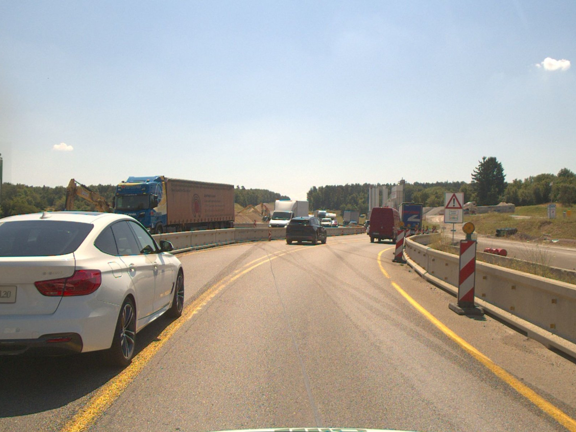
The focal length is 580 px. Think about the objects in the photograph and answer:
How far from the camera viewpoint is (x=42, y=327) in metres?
4.15

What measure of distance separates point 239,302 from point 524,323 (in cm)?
476

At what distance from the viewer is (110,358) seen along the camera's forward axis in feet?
17.3

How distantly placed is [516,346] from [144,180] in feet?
107

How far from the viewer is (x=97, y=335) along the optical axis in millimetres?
4929

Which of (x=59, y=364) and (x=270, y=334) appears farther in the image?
(x=270, y=334)

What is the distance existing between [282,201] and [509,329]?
45833mm

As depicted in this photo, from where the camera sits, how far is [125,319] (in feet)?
18.7

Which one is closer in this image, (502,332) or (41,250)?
(41,250)

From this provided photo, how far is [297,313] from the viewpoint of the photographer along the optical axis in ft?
30.9

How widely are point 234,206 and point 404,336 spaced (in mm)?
43371

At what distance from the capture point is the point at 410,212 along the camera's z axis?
241 ft

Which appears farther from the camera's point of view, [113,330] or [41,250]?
[113,330]

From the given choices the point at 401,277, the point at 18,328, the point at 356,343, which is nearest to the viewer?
the point at 18,328

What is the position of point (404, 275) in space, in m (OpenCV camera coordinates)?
(3.30, 1.60, 16.46)

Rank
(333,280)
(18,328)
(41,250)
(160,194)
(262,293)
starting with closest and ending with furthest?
(18,328), (41,250), (262,293), (333,280), (160,194)

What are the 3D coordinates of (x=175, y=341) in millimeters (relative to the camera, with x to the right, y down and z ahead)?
(-1393, 1479, 7234)

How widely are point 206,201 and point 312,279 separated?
1197 inches

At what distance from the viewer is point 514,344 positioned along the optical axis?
7.45 m

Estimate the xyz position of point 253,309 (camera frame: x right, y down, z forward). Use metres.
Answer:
(-0.57, 1.49, 9.76)

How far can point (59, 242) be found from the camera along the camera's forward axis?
4.79m

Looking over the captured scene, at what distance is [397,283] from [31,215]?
408 inches

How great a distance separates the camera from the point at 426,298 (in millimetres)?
11663
